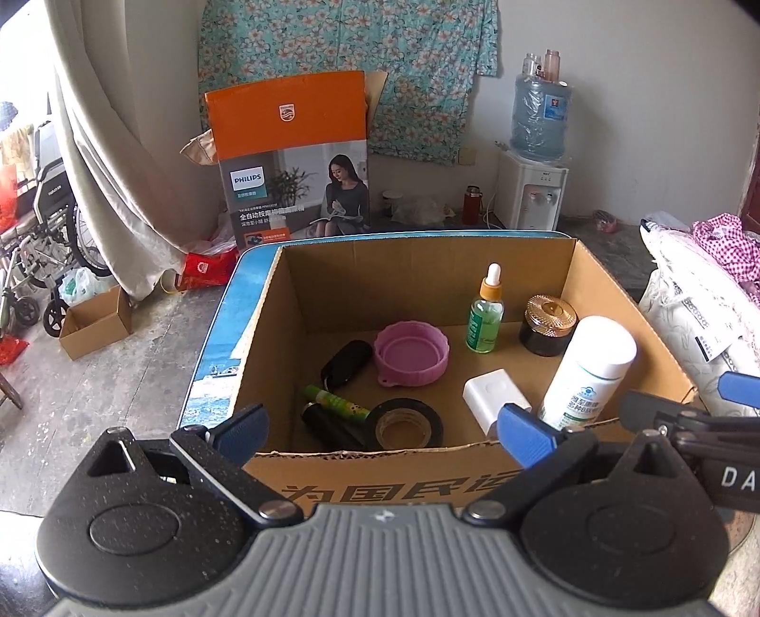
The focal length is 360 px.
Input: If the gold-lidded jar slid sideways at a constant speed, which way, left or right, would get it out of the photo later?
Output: left
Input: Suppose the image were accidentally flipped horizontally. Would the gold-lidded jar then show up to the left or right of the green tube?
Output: left
